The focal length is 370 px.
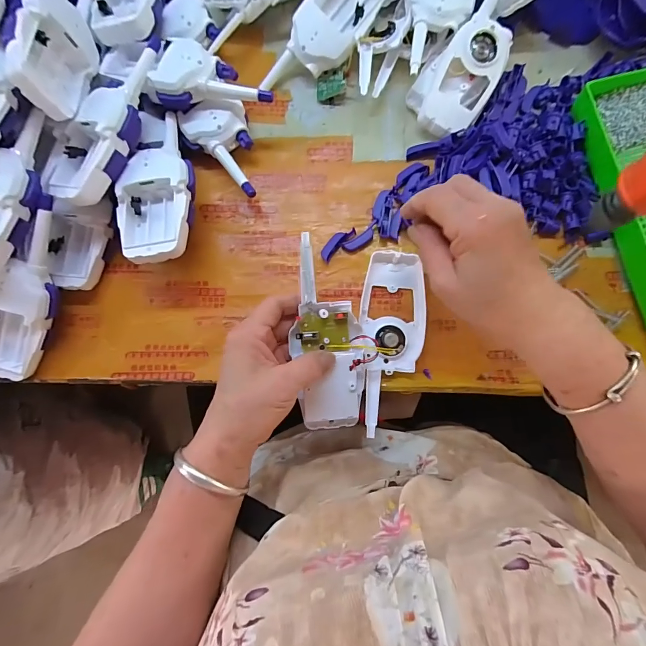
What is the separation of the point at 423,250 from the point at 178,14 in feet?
1.18

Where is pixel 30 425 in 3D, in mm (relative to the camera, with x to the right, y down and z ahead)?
(-452, 158, 578)

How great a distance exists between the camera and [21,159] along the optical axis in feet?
1.03

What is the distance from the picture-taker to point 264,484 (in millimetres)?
342

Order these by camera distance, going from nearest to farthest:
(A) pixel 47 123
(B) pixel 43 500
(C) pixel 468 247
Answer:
1. (C) pixel 468 247
2. (A) pixel 47 123
3. (B) pixel 43 500

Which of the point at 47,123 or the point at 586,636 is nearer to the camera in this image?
the point at 586,636

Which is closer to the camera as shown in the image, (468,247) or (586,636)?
(586,636)

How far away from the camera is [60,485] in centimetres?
62.2

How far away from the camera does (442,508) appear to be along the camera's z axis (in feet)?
0.89

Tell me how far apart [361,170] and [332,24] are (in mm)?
147

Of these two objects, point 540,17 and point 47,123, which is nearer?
point 47,123

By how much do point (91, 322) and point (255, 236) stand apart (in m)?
0.18

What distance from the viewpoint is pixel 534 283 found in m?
0.23

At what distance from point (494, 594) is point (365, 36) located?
46.6 centimetres

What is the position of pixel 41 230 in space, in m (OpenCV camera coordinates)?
(-0.247, -0.081, 0.328)

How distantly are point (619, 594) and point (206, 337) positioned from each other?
1.100 feet

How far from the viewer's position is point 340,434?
1.266 ft

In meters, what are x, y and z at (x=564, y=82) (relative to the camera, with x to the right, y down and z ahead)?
(0.244, -0.243, 0.378)

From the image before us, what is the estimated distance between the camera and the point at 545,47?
15.44 inches

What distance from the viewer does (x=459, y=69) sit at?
358 mm

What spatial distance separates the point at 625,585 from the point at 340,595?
145 mm

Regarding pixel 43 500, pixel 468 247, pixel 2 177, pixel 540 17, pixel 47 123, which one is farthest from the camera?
pixel 43 500

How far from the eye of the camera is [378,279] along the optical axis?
36.1 centimetres
